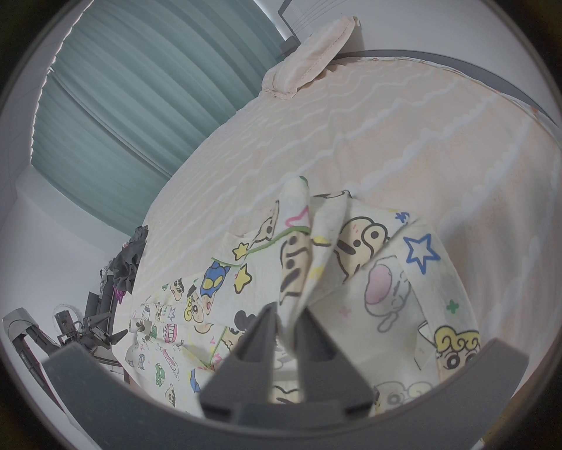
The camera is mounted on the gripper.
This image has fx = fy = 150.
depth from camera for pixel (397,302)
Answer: 77 mm
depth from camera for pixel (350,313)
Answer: 85 mm
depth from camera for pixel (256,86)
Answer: 1033 mm
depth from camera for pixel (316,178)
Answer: 168 mm
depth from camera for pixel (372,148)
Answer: 143 mm
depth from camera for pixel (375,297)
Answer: 87 mm
